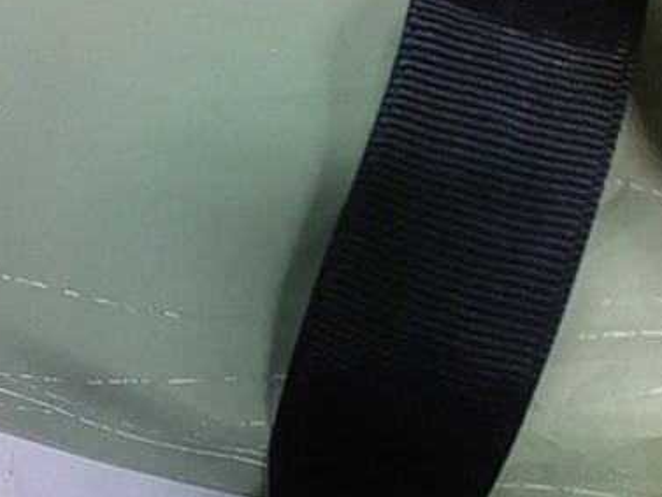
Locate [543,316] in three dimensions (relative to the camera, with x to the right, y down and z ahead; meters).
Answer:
(0.024, 0.008, 0.065)

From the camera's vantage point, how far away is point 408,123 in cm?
7.0

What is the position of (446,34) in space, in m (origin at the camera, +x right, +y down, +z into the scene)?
(0.014, -0.026, 0.068)

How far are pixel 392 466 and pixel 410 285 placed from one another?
0.023 m

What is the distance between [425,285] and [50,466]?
0.422 ft

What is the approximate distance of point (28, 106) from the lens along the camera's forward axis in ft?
0.320

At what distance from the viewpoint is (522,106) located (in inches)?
2.58

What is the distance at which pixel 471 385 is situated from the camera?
0.067 m

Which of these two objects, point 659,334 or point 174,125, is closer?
point 659,334

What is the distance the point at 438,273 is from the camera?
6.9 centimetres

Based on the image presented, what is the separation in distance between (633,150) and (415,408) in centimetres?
4.0

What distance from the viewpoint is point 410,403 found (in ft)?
0.229

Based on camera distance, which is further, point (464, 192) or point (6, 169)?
point (6, 169)

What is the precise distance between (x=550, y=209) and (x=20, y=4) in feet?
0.341

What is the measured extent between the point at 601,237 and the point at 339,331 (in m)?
0.033

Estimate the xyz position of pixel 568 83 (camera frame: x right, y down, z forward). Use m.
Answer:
(0.028, -0.019, 0.064)

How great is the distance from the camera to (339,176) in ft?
0.250

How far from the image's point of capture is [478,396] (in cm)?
6.7

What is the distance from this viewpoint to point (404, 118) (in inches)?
2.76

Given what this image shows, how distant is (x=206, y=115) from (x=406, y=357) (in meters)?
0.044

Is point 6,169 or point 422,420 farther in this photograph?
point 6,169
